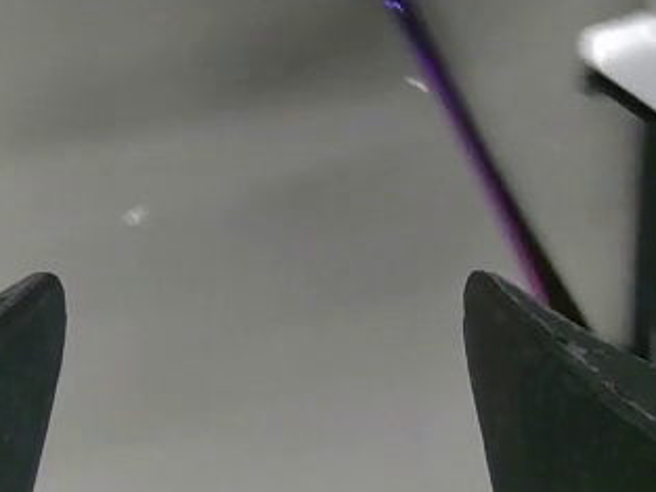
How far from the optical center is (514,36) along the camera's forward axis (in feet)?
0.63

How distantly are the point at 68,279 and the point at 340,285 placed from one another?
7.0 cm

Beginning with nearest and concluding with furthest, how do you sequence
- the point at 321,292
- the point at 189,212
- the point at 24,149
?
1. the point at 24,149
2. the point at 189,212
3. the point at 321,292

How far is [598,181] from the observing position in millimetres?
225

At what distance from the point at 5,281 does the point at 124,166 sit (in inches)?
1.60

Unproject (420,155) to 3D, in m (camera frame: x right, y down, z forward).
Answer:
(0.022, -0.022, 0.203)

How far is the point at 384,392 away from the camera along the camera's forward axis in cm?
24.8

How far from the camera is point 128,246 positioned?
0.19 meters

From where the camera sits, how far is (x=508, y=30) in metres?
0.19

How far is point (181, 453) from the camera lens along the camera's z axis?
23.8cm

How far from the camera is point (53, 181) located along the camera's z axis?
179mm

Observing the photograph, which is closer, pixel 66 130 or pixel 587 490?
pixel 587 490

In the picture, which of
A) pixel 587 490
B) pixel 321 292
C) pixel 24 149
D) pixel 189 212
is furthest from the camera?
pixel 321 292

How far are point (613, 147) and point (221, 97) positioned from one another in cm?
10.7

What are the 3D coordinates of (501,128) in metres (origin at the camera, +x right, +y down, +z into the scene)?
(0.043, -0.029, 0.206)

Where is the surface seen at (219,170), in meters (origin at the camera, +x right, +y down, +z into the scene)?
(-0.025, -0.018, 0.189)

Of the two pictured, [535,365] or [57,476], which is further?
[57,476]

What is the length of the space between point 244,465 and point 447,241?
0.09 meters

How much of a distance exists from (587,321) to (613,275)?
0.68 inches

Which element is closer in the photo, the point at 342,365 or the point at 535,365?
the point at 535,365

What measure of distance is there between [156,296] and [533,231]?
0.339ft

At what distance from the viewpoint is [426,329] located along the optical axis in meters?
0.24

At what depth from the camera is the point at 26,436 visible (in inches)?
4.92
